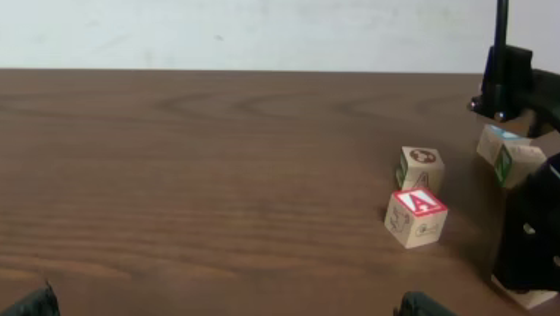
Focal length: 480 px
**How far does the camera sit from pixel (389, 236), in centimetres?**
36.6

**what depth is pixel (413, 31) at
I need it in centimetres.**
60.1

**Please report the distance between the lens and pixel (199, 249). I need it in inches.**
13.1

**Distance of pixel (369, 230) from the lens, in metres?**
0.369

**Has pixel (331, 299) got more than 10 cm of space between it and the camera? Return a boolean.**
True

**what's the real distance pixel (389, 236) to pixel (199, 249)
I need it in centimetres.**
14.2

